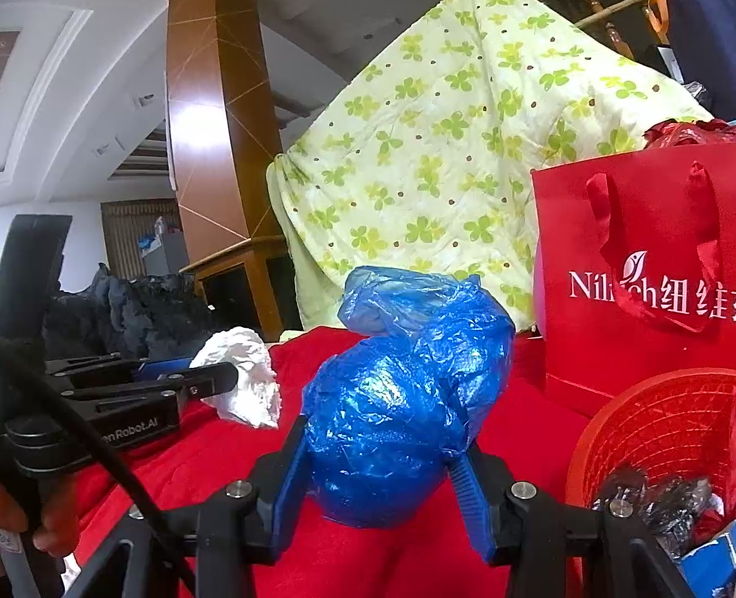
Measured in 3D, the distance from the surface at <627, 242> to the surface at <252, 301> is 1188 mm.
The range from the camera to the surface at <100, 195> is 3369 mm.
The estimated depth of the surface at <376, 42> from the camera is 2769 mm.
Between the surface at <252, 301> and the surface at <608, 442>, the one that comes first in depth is the surface at <608, 442>.
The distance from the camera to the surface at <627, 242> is 293 mm.
